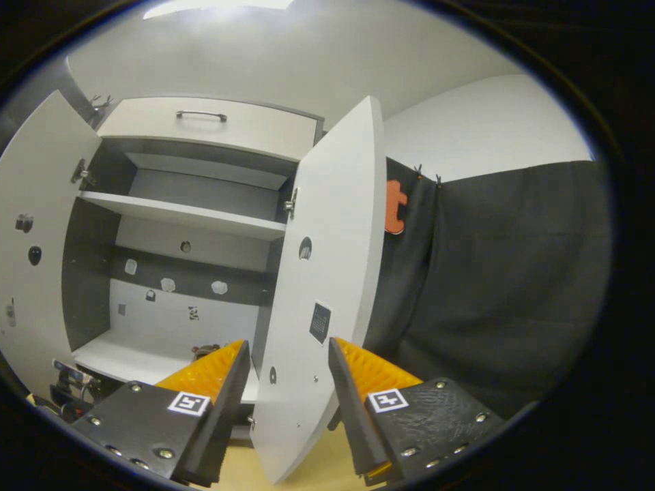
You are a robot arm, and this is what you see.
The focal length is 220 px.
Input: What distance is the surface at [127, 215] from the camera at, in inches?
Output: Maybe 17in.
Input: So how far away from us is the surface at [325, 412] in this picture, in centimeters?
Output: Estimated at 15cm.
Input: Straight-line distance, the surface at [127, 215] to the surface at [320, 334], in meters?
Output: Looks like 0.64m.
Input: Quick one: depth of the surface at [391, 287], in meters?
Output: 0.89m from the camera.
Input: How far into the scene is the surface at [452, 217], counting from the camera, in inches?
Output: Maybe 39in.
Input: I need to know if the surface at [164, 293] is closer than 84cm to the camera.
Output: yes
